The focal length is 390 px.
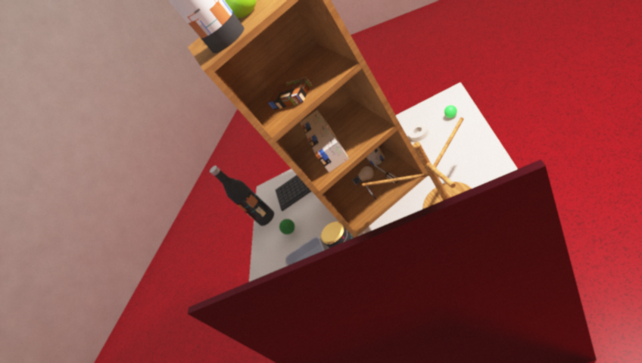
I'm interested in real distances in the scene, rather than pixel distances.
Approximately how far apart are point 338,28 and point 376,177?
22.04 inches

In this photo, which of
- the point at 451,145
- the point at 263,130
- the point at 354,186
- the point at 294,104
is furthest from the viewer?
the point at 354,186

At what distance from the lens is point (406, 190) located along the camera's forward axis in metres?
1.20

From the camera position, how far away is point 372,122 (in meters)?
1.14

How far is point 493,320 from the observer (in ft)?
3.91

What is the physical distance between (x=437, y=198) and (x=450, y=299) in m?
0.28

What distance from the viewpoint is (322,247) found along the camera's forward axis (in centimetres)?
120.6

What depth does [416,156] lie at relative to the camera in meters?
1.15

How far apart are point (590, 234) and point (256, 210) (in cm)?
148.6

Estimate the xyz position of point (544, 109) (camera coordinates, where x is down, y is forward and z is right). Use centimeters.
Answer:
(-42.8, 231.5, 132.3)

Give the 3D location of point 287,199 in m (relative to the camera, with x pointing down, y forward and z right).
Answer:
(0.068, 1.490, -0.128)

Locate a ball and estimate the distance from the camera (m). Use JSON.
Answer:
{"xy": [287, 226], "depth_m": 1.344}

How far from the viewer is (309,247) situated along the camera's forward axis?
1268 mm

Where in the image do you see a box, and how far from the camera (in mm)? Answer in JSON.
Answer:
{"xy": [290, 93], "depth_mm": 969}

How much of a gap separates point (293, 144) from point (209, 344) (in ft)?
6.15

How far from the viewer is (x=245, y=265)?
9.400ft

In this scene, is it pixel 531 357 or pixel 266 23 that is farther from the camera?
pixel 531 357

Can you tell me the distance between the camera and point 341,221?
115.4 centimetres

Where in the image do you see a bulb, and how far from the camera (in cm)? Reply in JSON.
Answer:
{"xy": [364, 175], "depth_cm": 129.1}

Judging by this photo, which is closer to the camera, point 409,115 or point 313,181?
point 313,181
